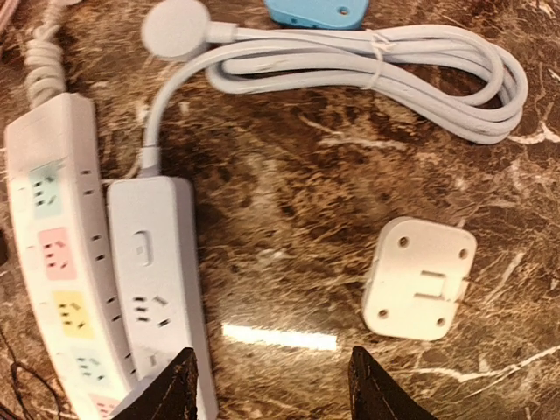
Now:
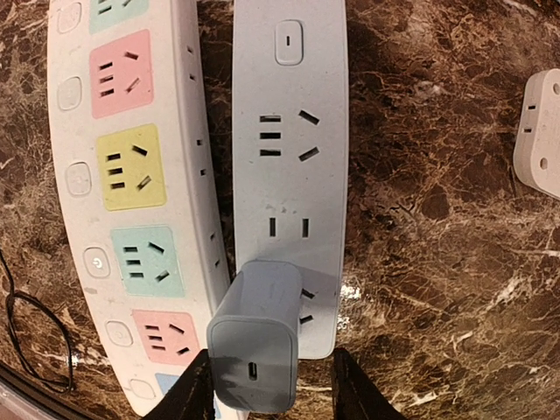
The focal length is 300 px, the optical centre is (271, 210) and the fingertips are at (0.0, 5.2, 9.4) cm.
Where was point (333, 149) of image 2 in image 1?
[178, 320]
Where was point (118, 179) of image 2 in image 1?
[67, 319]
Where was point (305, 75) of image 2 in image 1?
[155, 272]
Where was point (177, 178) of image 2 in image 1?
[98, 325]
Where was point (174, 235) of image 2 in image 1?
[103, 357]
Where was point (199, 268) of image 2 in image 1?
[119, 376]
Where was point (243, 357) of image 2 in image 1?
out of view
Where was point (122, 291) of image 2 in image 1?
[81, 381]
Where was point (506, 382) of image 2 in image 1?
out of view
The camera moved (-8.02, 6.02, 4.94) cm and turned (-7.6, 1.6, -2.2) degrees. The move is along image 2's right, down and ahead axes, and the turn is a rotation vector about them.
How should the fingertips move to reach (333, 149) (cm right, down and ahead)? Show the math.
Match in image 1: (178, 320)
Lens distortion: too large to triangulate
Depth by eye ≈ 10.7 cm
Right of the camera = (x − centre x) × depth ÷ focal length = (333 − 271) × 10.7 ÷ 300 = 2.2 cm
Down from the camera = (y − centre y) × depth ÷ focal length = (149 − 210) × 10.7 ÷ 300 = -2.2 cm
Offset = (right, down, depth) − fingertips = (2.2, -2.2, 10.7) − (0.0, 5.2, 9.4) = (2.2, -7.4, 1.3) cm
Between the fingers? no
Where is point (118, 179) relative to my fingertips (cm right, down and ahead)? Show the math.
Match in image 1: (67, 319)
Lens distortion: too large to triangulate
Depth by eye ≈ 11.8 cm
Right of the camera ≈ -6.6 cm
Down from the camera ≈ -1.3 cm
Offset = (right, down, depth) − fingertips = (-6.6, -1.3, 11.8) − (0.0, 5.2, 9.4) = (-6.6, -6.5, 2.4) cm
Between the fingers? no
